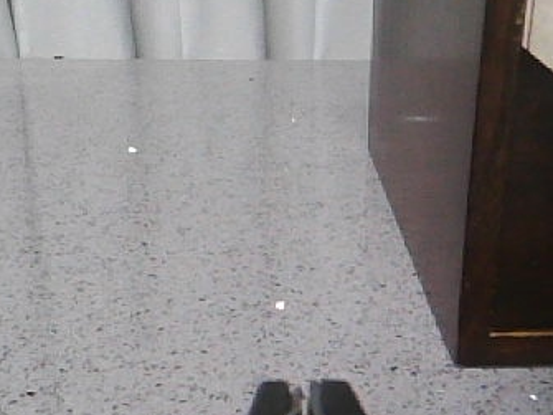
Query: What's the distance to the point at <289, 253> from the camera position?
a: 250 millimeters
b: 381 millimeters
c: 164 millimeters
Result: b: 381 millimeters
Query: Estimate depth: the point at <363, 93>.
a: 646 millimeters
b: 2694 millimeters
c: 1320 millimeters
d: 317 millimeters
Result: a: 646 millimeters
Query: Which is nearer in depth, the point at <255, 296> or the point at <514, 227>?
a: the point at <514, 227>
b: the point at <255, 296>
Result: a: the point at <514, 227>
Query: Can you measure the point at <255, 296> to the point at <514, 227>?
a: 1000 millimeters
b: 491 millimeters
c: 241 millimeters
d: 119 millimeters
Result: d: 119 millimeters
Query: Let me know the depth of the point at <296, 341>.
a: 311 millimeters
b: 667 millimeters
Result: a: 311 millimeters
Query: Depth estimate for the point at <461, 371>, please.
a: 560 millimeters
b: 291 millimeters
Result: b: 291 millimeters
